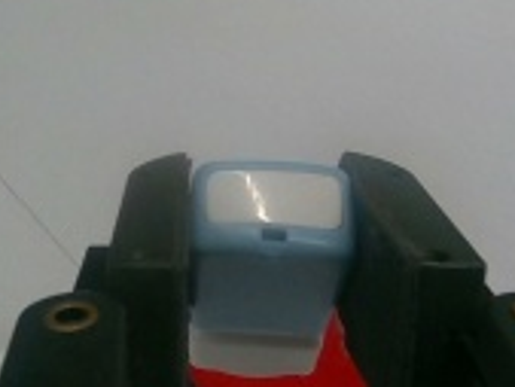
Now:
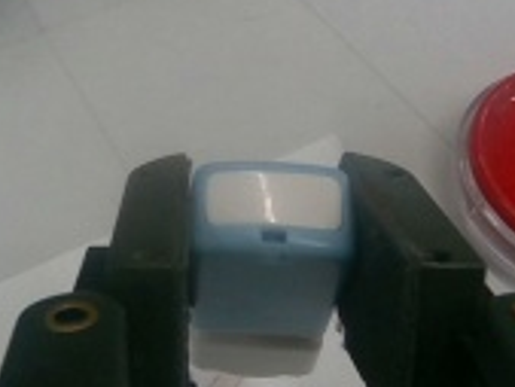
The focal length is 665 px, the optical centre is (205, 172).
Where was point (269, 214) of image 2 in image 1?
moved
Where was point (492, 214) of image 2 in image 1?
out of view
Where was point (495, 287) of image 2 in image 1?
out of view
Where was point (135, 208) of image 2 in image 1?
on the gripper
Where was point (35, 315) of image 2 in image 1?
on the gripper
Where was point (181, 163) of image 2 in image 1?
on the gripper
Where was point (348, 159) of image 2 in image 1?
on the gripper
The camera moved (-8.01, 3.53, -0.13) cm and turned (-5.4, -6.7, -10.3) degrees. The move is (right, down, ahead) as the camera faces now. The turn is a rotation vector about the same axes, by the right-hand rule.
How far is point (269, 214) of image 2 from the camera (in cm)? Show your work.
In image 1: it moved, so can't triangulate
Depth ≈ 9.0 cm
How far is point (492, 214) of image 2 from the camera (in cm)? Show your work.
In image 1: out of view, so can't triangulate
Depth ≈ 17.9 cm
